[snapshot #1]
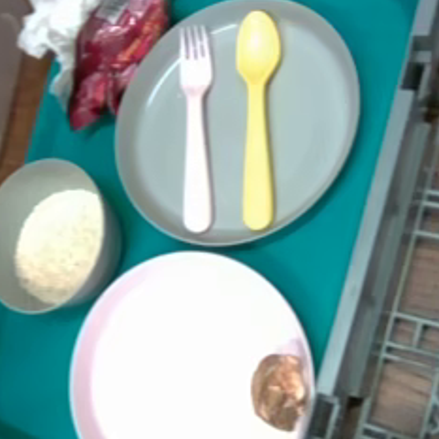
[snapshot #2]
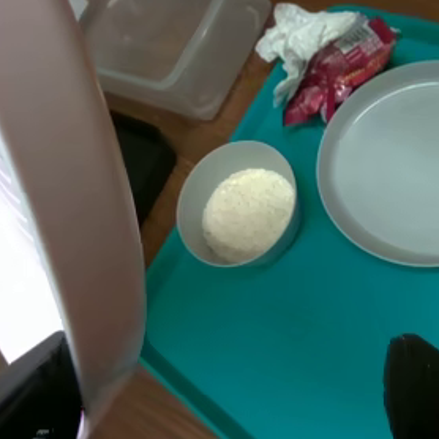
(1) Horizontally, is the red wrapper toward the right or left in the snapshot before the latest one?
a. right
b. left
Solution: b
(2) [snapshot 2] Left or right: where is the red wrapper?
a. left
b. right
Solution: b
